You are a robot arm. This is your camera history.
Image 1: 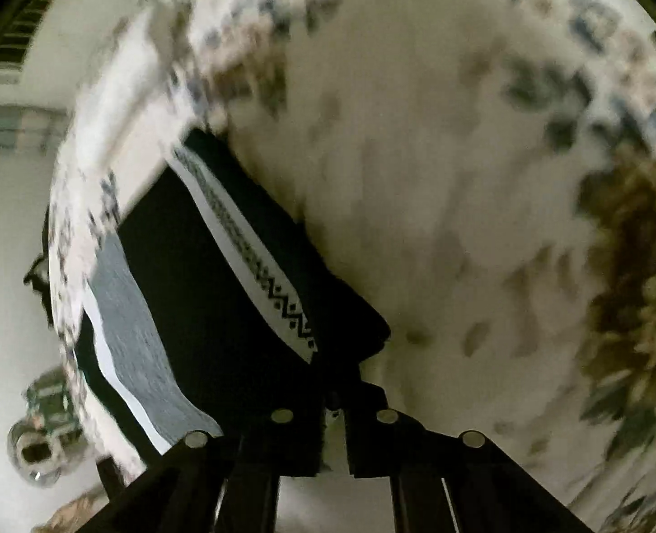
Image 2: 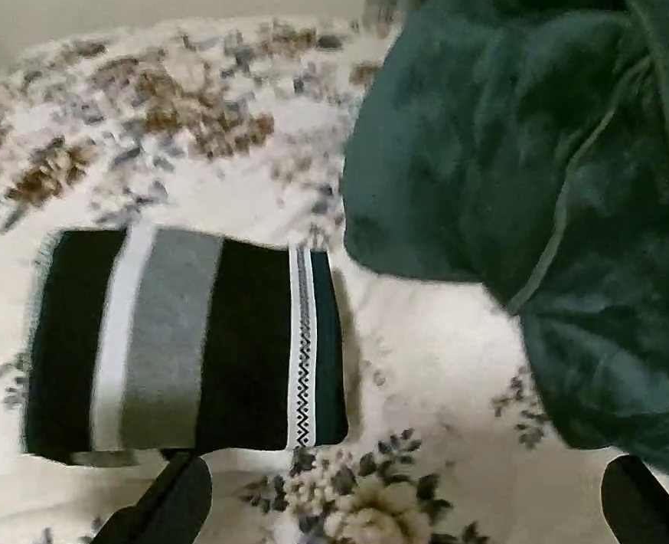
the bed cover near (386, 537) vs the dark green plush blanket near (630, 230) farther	the dark green plush blanket
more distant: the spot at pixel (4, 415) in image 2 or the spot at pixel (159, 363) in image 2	the spot at pixel (4, 415) in image 2
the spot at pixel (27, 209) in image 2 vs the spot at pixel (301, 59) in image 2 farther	the spot at pixel (301, 59) in image 2
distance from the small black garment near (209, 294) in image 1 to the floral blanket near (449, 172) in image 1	154 millimetres
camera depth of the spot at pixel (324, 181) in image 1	162 millimetres
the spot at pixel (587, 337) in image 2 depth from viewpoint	434 millimetres
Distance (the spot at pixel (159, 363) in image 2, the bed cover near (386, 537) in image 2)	225 millimetres
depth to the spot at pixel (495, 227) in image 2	484 millimetres
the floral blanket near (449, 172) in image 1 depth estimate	131 millimetres
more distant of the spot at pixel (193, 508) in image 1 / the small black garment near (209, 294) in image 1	the small black garment near (209, 294) in image 1
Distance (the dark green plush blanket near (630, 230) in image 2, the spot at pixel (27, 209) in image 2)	795 millimetres
